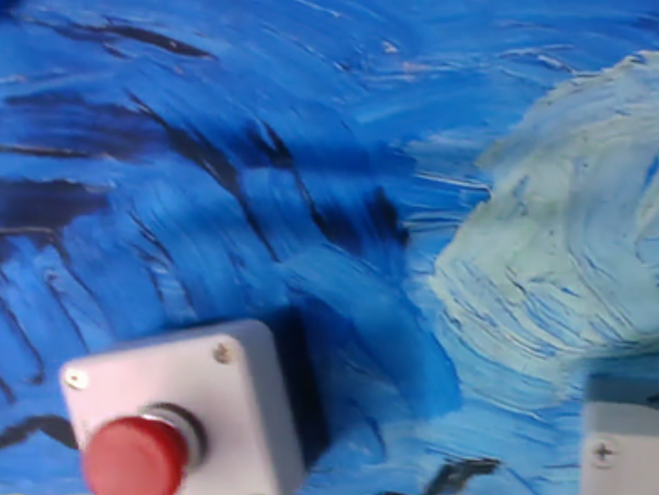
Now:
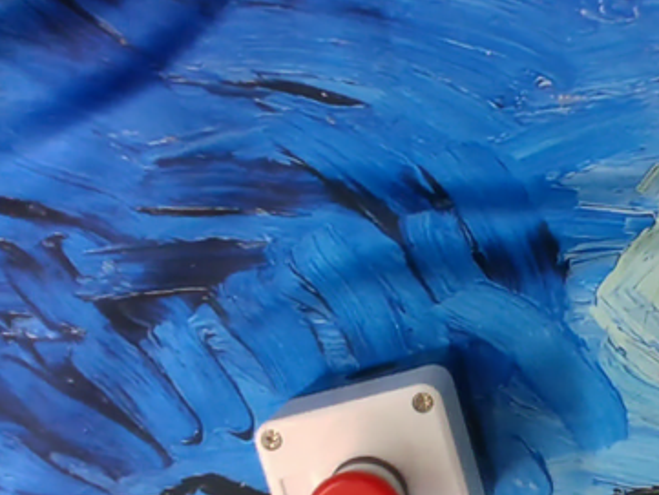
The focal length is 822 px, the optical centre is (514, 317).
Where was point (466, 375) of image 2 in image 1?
[304, 335]
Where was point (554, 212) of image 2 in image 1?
[391, 179]
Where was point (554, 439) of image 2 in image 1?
[389, 405]
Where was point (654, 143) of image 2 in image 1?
[496, 118]
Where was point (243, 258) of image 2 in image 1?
[88, 202]
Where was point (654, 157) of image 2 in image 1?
[494, 133]
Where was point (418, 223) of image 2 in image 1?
[257, 179]
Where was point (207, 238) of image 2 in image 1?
[54, 179]
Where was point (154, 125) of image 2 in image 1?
[4, 62]
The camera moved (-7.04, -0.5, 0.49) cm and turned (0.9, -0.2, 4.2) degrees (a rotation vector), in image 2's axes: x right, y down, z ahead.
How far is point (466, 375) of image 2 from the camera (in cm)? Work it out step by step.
In image 1: (304, 335)
Lens distortion: small
Without the rotation = (304, 335) rotated by (-0.9, 0.2, -4.2) degrees = (309, 363)
Disparity in x = 309 - 466 = -157 px
Pixels from centre = 309 - 514 = -205 px
Depth = (focal length · move right - pixels from centre · move ahead) / disparity = (822 · (-7.04) - (-205) · 0.49) / (-157) = (-5786.88 - (-100.45)) / (-157) = -5686.43 / (-157) = 36.2 cm
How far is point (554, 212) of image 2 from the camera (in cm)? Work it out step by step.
In image 1: (391, 179)
Lens distortion: small
Without the rotation = (391, 179) rotated by (-0.9, 0.2, -4.2) degrees = (385, 202)
Disparity in x = 385 - 554 = -169 px
Pixels from centre = 385 - 514 = -129 px
Depth = (focal length · move right - pixels from centre · move ahead) / disparity = (822 · (-7.04) - (-129) · 0.49) / (-169) = (-5786.88 - (-63.21)) / (-169) = -5723.67 / (-169) = 33.9 cm
